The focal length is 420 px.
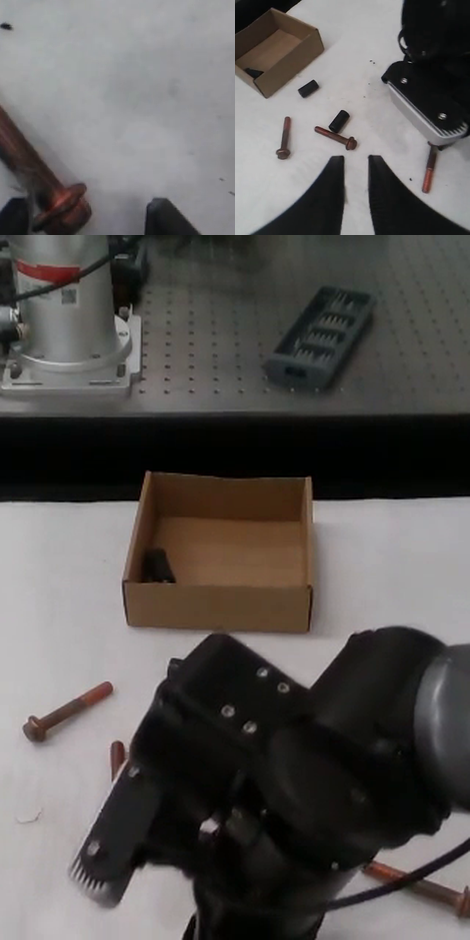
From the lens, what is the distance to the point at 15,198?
99 mm

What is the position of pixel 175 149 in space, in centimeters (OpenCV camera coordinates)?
(1.9, 1.1, 14.0)

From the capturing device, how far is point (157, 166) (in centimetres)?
14.0

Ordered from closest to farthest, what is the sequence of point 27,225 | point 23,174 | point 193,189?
point 27,225 → point 23,174 → point 193,189

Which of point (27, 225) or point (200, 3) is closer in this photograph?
point (27, 225)

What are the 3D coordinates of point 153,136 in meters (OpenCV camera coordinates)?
(0.012, 0.006, 0.139)

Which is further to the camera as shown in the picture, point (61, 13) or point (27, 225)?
point (61, 13)

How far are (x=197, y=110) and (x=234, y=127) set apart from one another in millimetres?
14

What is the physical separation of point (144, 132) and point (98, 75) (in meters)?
0.024

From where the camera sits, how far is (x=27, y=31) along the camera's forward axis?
127 mm

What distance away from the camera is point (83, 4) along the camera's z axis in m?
0.128

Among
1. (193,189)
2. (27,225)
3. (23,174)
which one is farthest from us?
(193,189)

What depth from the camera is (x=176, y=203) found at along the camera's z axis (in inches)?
5.65

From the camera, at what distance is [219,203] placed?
145mm

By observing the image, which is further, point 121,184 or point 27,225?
point 121,184

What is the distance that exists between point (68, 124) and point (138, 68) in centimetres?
2.9

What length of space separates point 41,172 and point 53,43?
0.131 ft

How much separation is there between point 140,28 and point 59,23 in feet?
0.084

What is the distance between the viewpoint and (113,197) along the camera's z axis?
0.460 feet

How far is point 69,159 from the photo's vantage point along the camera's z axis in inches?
5.36

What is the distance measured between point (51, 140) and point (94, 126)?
0.048 feet

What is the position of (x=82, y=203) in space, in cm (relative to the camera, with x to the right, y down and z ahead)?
(-1.1, 2.7, 13.0)

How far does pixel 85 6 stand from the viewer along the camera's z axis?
128mm
